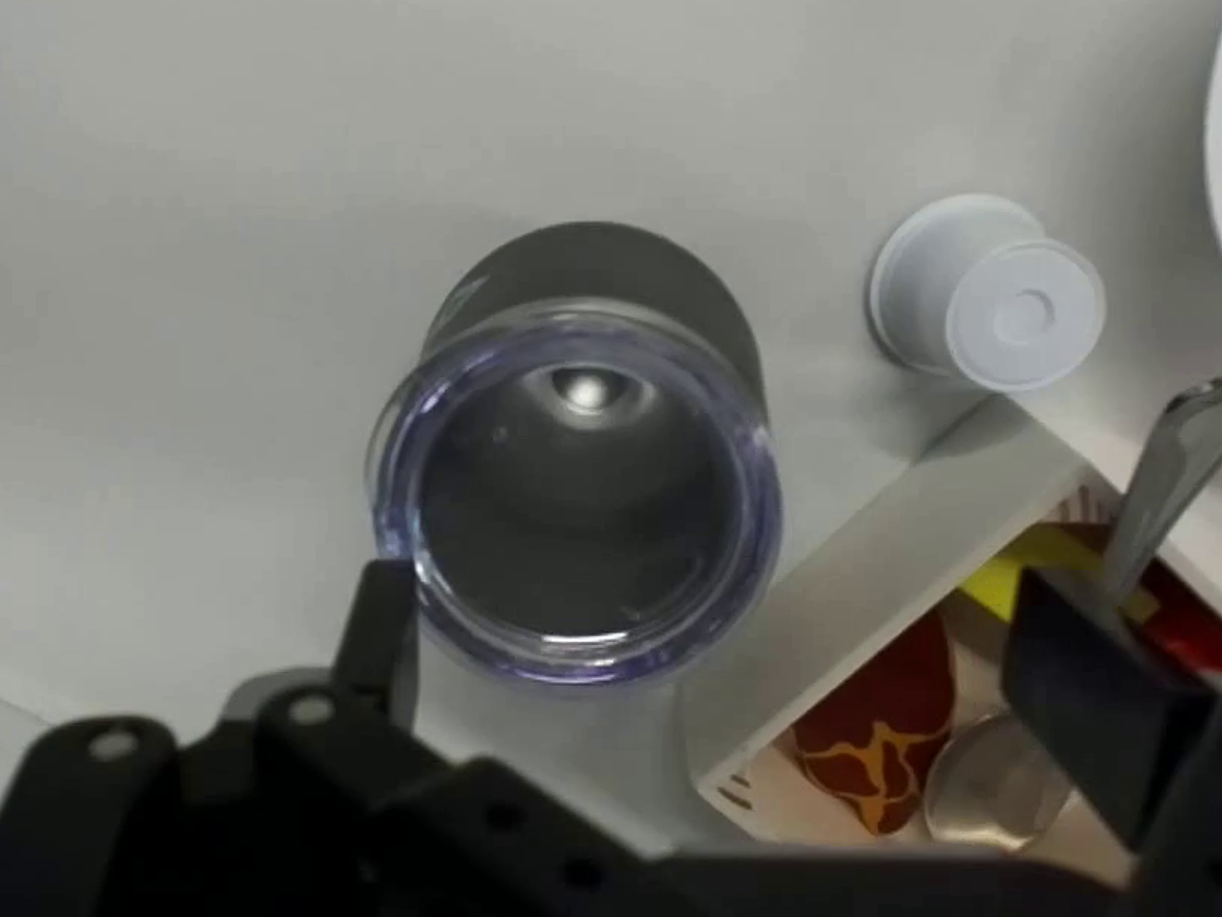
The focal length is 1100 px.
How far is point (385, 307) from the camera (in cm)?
32.7
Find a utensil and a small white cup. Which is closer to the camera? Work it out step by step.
Utensil: at (997, 791), depth ≈ 34.8 cm
Small white cup: at (983, 290), depth ≈ 26.5 cm
Compare the depths: 26.5 < 34.8
Closer to the camera: small white cup
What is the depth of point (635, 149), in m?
0.304
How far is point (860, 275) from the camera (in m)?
0.312
